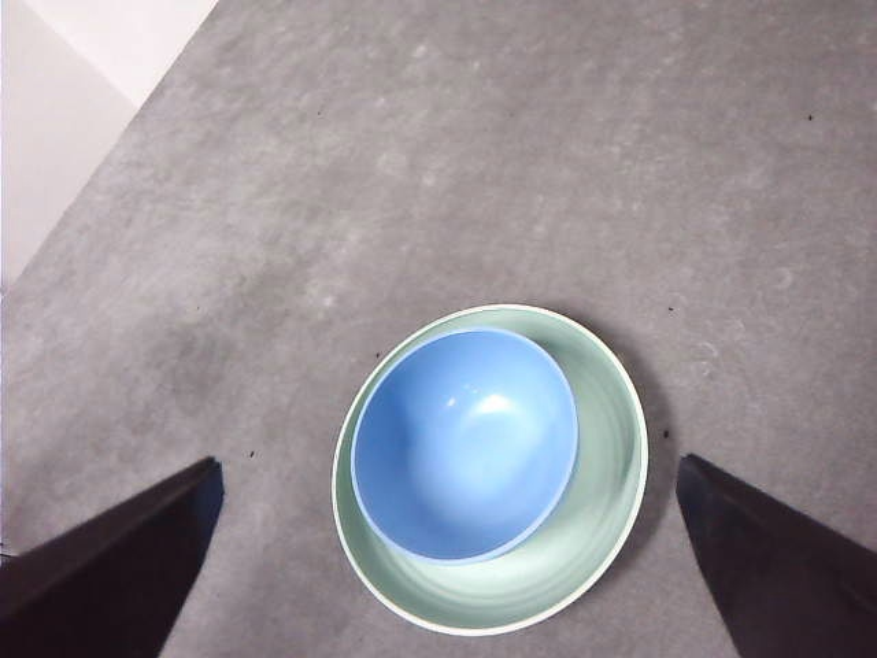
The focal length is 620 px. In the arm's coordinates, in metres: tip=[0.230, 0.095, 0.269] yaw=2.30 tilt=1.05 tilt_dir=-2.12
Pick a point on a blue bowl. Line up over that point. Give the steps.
Blue bowl: at (467, 431)
Spot straight below the gripper: (668, 647)
Offset right in the picture ≈ -0.099 m
Offset up in the picture ≈ 0.129 m
Picture right, in the arm's axes = (cos(yaw), sin(yaw)) = (cos(2.30), sin(2.30)) = (-0.666, 0.746)
Picture up, in the arm's axes = (-sin(yaw), cos(yaw)) = (-0.746, -0.666)
Move = offset right * picture right + offset up * picture up = -0.099 * (-0.666, 0.746) + 0.129 * (-0.746, -0.666) = (-0.030, -0.160) m
New position = tip + move = (0.230, 0.095) + (-0.030, -0.160) = (0.200, -0.065) m
Length of the move = sqrt((-0.030)^2 + (-0.160)^2) = 0.163 m
Lined up already (within 0.02 m)? 0.163 >= 0.02, so no
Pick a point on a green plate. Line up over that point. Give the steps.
Green plate: at (507, 592)
Spot straight below the gripper: (668, 647)
Offset right in the picture ≈ -0.080 m
Offset up in the picture ≈ 0.030 m
Picture right, in the arm's axes = (cos(yaw), sin(yaw)) = (cos(2.30), sin(2.30)) = (-0.666, 0.746)
Picture up, in the arm's axes = (-sin(yaw), cos(yaw)) = (-0.746, -0.666)
Move = offset right * picture right + offset up * picture up = -0.080 * (-0.666, 0.746) + 0.030 * (-0.746, -0.666) = (0.031, -0.080) m
New position = tip + move = (0.230, 0.095) + (0.031, -0.080) = (0.261, 0.015) m
Length of the move = sqrt(0.031^2 + (-0.080)^2) = 0.086 m
Lined up already (within 0.02 m)? 0.086 >= 0.02, so no
